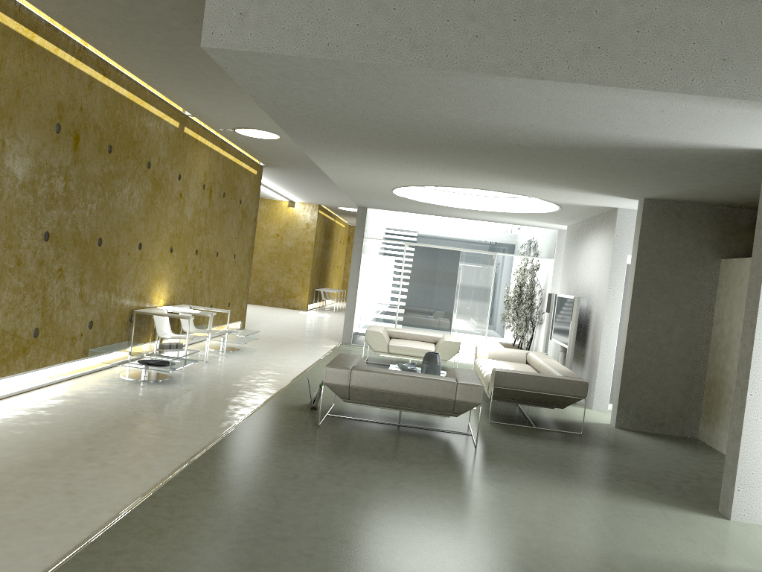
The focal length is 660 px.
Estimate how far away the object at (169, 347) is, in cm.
761.1
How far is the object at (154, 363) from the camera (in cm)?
725.9
